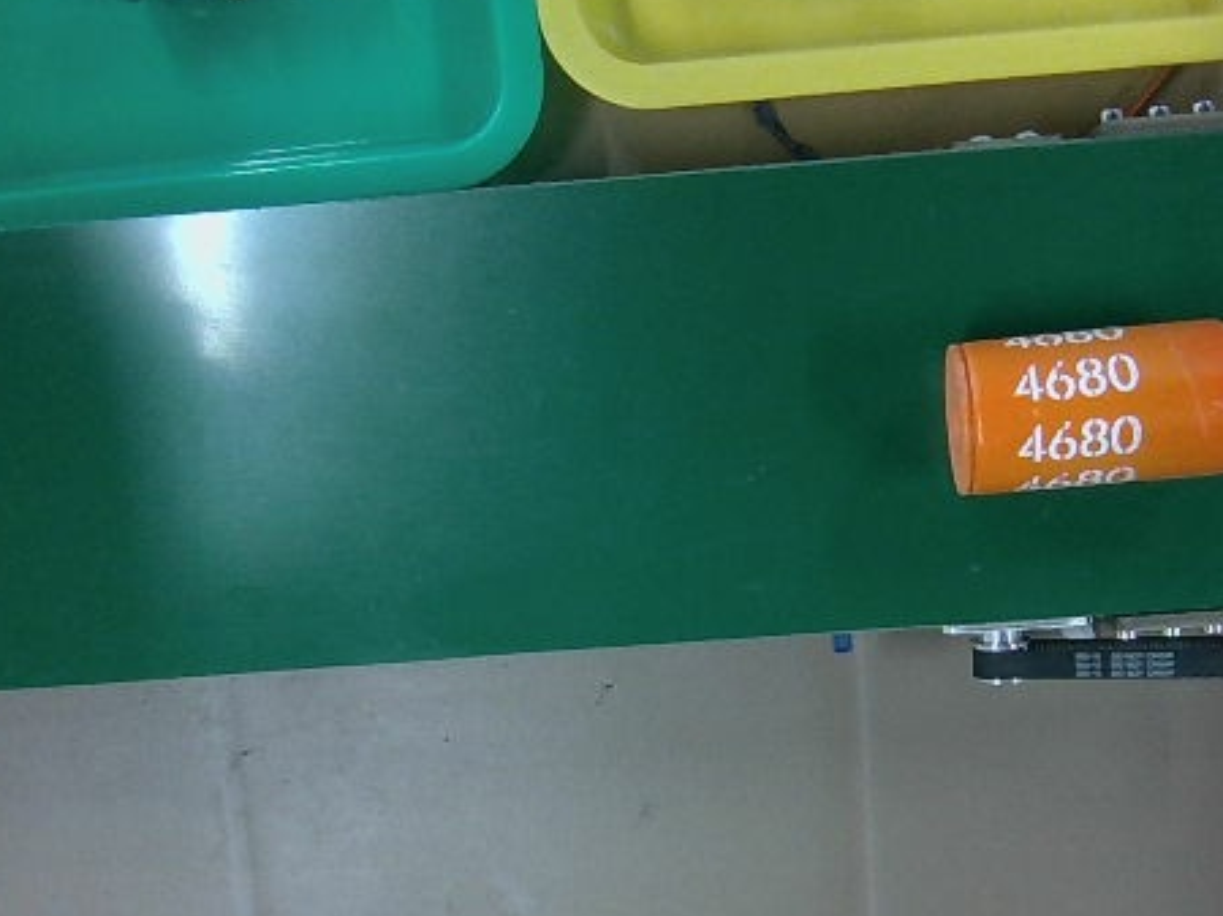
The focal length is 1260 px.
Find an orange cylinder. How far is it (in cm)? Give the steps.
Location: (1112, 406)
Endpoints: (1089, 331), (1103, 486)
Span in the image = sqrt((1103 - 1089)^2 + (486 - 331)^2) = 156 px
Real span: about 4.6 cm
Depth = focal length * real span / span in the image = 1260 * 4.6 / 156 = 37.2 cm
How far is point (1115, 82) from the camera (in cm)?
45.1
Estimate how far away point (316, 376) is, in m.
0.399
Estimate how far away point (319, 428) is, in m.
0.401
